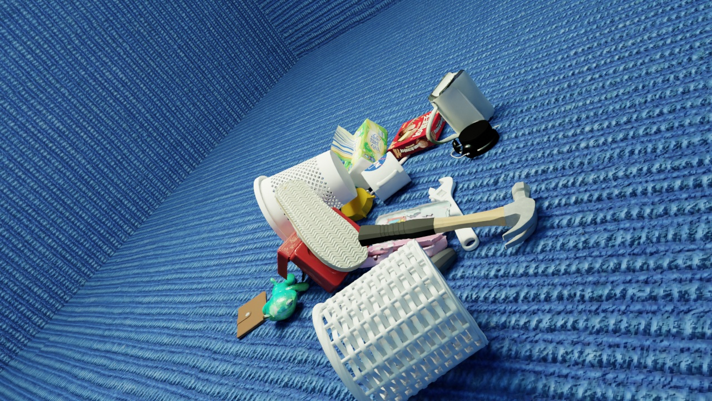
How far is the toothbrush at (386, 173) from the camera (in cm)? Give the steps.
Edges: (370, 187), (401, 164)
Physical size across the line of sight ≈ 10.4 cm
Size in the image = √((401 - 370)² + (187 - 164)²) = 39 px
Focal length ≈ 510 px
Depth = focal length × physical size / size in the image = 510 × 10.4 / 39 = 136.0 cm
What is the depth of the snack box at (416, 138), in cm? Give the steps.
Edges: (388, 148), (445, 122)
Physical size across the line of sight ≈ 17.4 cm
Size in the image = √((445 - 388)² + (148 - 122)²) = 63 px
Depth = focal length × physical size / size in the image = 510 × 17.4 / 63 = 140.9 cm
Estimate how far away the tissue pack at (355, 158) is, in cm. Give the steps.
Edges: (365, 119), (365, 189)
Physical size across the line of sight ≈ 19.4 cm
Size in the image = 189 - 119 = 70 px
Depth = focal length × physical size / size in the image = 510 × 19.4 / 70 = 141.3 cm
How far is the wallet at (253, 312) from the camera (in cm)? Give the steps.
Edges: (265, 291), (237, 338)
Physical size across the line of sight ≈ 13.2 cm
Size in the image = √((265 - 237)² + (338 - 291)²) = 55 px
Depth = focal length × physical size / size in the image = 510 × 13.2 / 55 = 122.4 cm
